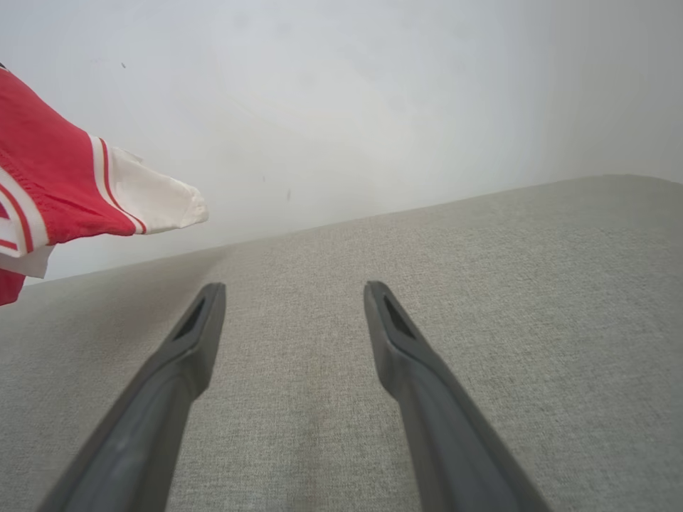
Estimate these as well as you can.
[request] What's nearer the camera in this picture, pixel (351, 196) or pixel (493, 348)?
[reply] Pixel (493, 348)
[request] Please estimate how far pixel (42, 174) lies from pixel (327, 400). I need it in millimeters.
[reply] Around 227 mm
[request] I need to know which of pixel (277, 201) and pixel (432, 282) is farther from the camera.
[reply] Pixel (277, 201)
[request] How far is pixel (42, 174) from me, looking through this camera? I need it in millimeters.
[reply] Around 201 mm
